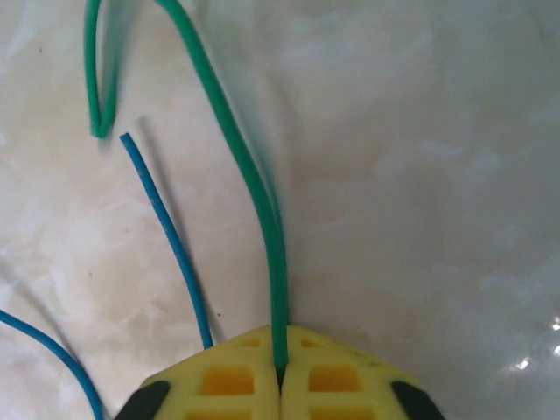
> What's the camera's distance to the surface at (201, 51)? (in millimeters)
89mm
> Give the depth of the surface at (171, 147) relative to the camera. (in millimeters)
98mm
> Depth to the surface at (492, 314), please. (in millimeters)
78mm
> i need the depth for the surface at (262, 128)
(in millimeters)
89mm
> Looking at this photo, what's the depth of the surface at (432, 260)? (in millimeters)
81mm
